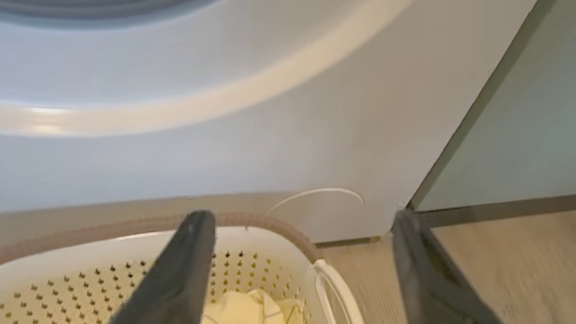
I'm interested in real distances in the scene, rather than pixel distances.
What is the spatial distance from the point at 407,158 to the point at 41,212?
0.321 metres

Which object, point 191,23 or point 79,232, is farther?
point 79,232

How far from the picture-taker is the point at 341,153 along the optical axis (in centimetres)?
40.2

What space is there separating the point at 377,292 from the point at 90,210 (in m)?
0.329

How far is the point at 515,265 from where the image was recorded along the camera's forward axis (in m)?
0.602

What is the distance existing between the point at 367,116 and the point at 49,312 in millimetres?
321

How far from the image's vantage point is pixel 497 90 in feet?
1.215

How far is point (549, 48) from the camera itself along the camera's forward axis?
1.125 ft

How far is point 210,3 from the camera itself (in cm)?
28.4

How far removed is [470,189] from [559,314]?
8.68 inches

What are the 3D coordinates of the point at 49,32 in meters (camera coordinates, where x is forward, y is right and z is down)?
(0.279, -0.142, -0.077)

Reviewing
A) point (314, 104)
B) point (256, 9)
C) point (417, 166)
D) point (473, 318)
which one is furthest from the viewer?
point (417, 166)

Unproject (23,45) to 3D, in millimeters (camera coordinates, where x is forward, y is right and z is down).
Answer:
(281, -158, -70)

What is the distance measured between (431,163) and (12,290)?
14.95 inches

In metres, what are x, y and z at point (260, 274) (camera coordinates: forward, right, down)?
(0.419, -0.024, 0.103)

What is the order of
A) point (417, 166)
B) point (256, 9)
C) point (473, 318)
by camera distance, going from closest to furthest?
1. point (473, 318)
2. point (256, 9)
3. point (417, 166)

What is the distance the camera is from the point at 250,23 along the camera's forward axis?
0.298m

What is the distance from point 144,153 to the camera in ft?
1.157

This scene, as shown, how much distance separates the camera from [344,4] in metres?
0.293

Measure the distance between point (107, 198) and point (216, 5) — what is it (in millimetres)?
194

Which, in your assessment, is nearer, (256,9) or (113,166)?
(256,9)

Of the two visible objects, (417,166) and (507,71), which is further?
(417,166)

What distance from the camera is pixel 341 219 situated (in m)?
0.501
